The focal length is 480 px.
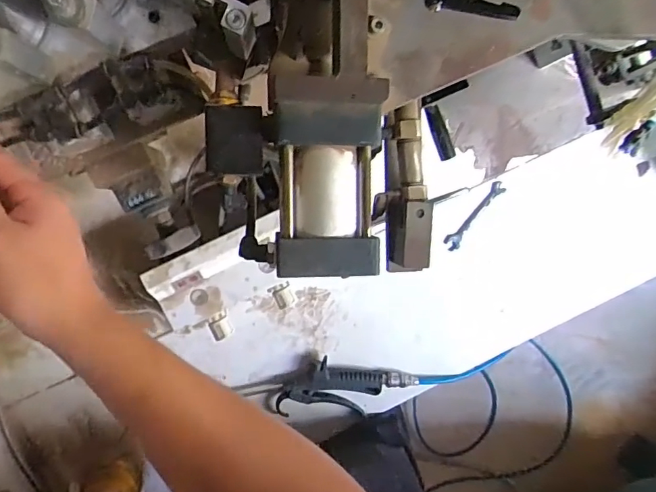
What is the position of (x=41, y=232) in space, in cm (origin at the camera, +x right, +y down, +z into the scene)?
(-18.4, -0.8, 30.5)

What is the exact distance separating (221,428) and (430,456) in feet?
4.026

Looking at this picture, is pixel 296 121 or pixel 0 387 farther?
pixel 0 387

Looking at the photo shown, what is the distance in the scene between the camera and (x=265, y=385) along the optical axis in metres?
0.722

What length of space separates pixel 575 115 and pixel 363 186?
21.76 inches

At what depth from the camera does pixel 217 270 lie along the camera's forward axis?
622 millimetres

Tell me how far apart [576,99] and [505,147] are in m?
0.126

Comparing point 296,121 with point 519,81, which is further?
point 519,81

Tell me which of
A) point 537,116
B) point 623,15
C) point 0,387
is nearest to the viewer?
point 623,15

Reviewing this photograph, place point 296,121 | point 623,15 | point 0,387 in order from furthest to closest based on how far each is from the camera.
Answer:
point 0,387 → point 623,15 → point 296,121

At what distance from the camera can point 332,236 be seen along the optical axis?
0.334 metres

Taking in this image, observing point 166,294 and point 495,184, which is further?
point 495,184

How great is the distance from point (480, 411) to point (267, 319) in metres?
0.930

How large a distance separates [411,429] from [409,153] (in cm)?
115.0

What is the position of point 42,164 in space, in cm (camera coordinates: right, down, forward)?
(-26.1, -7.4, 43.4)

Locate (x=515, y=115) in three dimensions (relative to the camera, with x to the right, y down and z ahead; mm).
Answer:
(291, -203, 739)

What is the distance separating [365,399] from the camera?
74.5 centimetres

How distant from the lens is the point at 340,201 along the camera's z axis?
343mm

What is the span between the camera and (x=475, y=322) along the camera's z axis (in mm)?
798

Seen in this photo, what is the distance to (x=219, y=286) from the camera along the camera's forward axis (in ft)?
2.066

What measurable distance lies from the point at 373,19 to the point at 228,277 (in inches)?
14.65

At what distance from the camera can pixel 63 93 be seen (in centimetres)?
37.8

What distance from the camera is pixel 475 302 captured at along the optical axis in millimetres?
804
